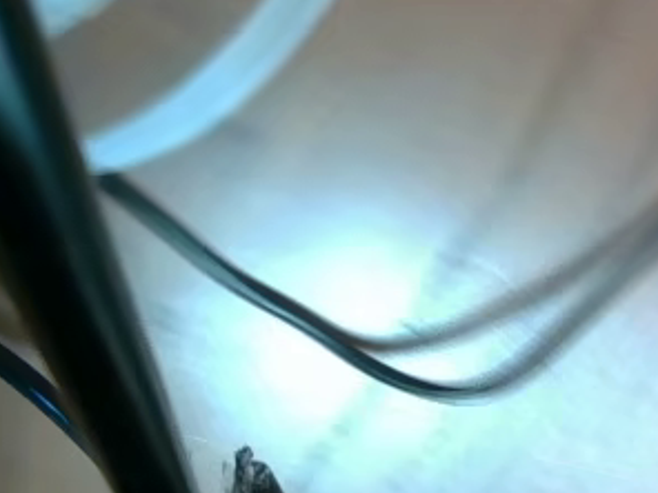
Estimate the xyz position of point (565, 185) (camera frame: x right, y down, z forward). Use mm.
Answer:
(45, -12, 153)

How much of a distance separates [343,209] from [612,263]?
66 millimetres

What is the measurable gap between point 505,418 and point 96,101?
115 mm

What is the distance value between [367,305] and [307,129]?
0.038 m

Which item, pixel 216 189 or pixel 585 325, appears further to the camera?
pixel 585 325

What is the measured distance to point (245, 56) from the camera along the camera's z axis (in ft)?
0.383

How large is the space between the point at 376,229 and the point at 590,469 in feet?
0.314

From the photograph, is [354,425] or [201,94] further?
[354,425]

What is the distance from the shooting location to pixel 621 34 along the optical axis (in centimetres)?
14.4

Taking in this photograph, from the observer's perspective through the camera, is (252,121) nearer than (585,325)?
Yes

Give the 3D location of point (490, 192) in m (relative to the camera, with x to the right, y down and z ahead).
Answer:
(0.030, -0.010, 0.146)

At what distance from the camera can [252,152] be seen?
123 millimetres

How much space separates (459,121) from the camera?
0.137 meters

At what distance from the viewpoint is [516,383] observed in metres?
0.168

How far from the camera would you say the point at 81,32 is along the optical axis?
0.105 metres

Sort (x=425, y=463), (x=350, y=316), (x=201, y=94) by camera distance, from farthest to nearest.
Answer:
(x=425, y=463) → (x=350, y=316) → (x=201, y=94)

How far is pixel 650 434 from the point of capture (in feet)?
0.633

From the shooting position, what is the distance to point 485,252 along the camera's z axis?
15.1 centimetres

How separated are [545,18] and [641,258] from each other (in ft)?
0.198

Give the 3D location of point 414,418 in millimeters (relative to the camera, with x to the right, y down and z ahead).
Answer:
(18, 37, 160)

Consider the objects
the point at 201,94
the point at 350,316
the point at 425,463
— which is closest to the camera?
the point at 201,94

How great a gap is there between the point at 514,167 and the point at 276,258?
49 millimetres

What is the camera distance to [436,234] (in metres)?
0.144
